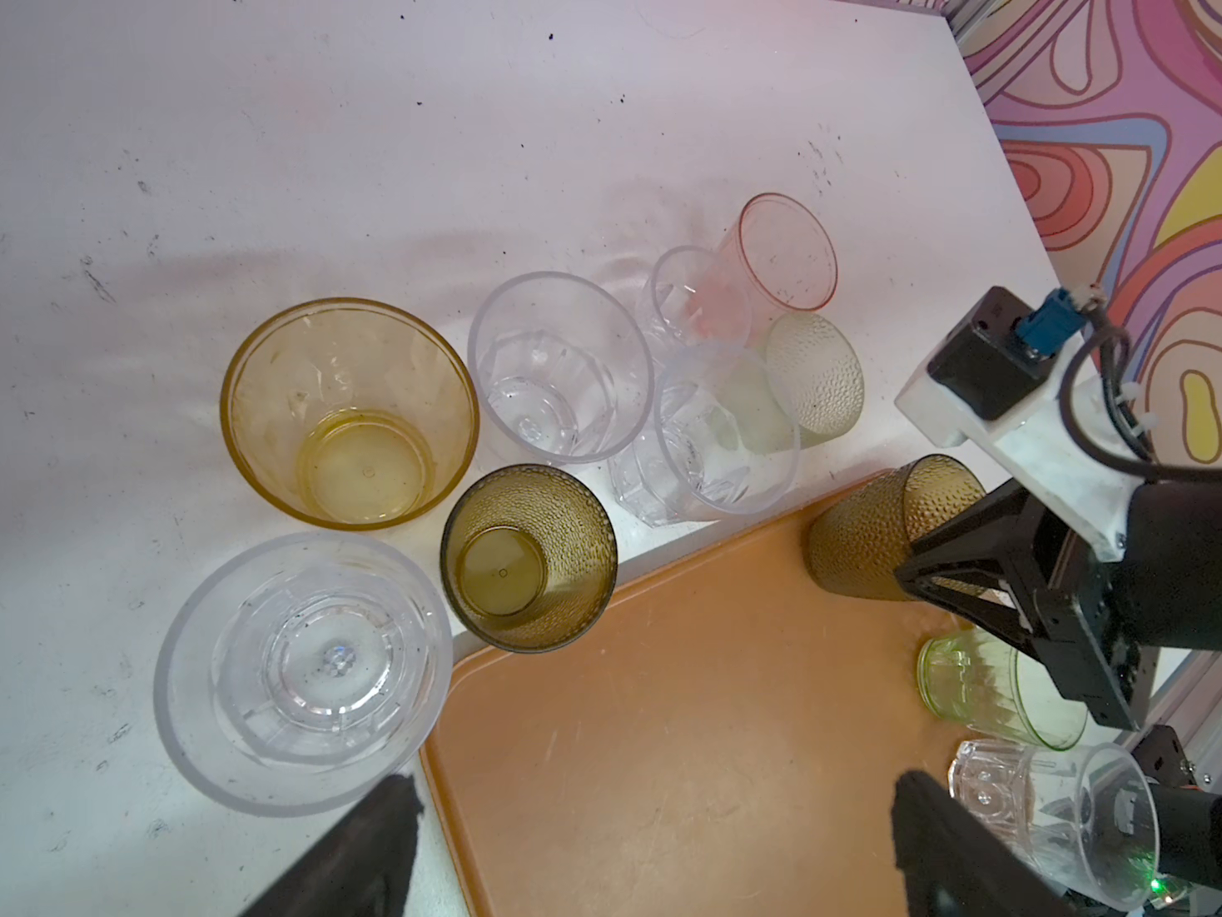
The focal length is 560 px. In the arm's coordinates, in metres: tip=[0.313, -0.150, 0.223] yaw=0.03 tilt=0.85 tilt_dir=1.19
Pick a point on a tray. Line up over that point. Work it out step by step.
Tray: pixel (664, 772)
Spot straight below the gripper: (472, 720)
Gap right in the picture ≈ 0.106 m
Gap up in the picture ≈ -0.029 m
Picture right, in the arm's axes = (cos(yaw), sin(yaw)) = (cos(0.03), sin(0.03)) = (1.000, 0.030)
Picture up, in the arm's axes = (-sin(yaw), cos(yaw)) = (-0.030, 1.000)
Move = gap right · picture right + gap up · picture up = 0.106 · (1.000, 0.030) + (-0.029) · (-0.030, 1.000) = (0.107, -0.026) m
Target = tip + move = (0.313, -0.150) + (0.107, -0.026) = (0.420, -0.176) m
Distance to move = √(0.107² + (-0.026)²) = 0.110 m
Lined up already (within 0.02 m)? 0.110 ≥ 0.02, so no
